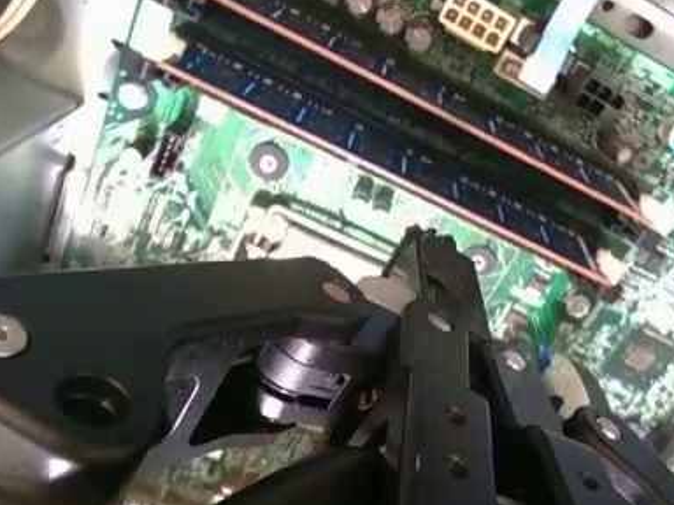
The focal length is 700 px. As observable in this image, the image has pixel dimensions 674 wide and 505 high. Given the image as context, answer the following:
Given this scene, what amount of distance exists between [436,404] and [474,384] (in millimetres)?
24

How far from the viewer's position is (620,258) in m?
0.21

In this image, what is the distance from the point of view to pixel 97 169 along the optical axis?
0.752 feet

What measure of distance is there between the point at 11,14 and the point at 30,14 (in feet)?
0.06

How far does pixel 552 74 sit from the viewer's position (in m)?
0.18

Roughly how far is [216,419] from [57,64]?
6.39 inches

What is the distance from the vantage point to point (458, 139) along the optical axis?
0.20m

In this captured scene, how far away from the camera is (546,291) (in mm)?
232

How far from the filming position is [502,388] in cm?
10.8

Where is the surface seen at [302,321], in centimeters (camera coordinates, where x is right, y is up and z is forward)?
(-0.5, -1.0, 10.1)

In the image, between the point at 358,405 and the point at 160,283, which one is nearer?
the point at 160,283

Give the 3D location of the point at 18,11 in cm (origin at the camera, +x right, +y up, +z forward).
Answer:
(-8.6, 6.5, 20.2)

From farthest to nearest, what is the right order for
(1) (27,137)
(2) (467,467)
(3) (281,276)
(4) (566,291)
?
(4) (566,291) → (1) (27,137) → (3) (281,276) → (2) (467,467)

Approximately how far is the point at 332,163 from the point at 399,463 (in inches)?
5.94

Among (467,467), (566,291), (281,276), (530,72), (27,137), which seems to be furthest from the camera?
(566,291)

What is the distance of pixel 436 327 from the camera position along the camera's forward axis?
0.12 m

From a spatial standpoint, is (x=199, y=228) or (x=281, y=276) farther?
(x=199, y=228)

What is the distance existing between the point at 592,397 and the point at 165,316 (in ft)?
0.27

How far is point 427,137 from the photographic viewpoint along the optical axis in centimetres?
20.6

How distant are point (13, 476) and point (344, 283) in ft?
0.21

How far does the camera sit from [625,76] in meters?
0.20

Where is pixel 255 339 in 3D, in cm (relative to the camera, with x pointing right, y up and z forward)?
(-1.1, -1.2, 9.6)

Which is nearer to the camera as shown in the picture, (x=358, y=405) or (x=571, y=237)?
(x=358, y=405)
